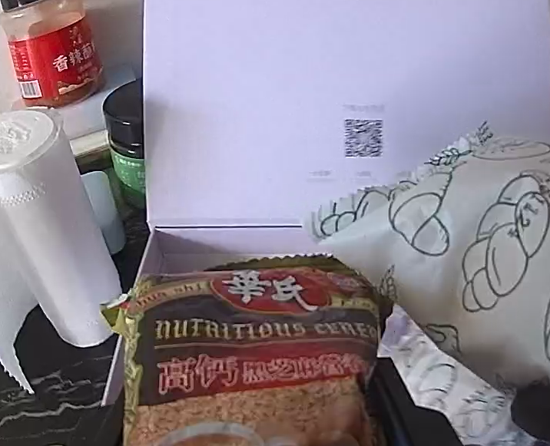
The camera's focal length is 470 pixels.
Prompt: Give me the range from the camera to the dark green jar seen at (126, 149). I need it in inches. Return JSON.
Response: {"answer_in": 12.2}

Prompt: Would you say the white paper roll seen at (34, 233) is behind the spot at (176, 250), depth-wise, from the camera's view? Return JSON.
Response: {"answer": false}

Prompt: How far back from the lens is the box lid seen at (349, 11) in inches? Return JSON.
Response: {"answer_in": 8.8}

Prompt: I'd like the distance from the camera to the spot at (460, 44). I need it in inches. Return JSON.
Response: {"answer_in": 8.8}

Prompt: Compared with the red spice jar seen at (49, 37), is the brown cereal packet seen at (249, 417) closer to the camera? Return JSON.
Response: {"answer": true}

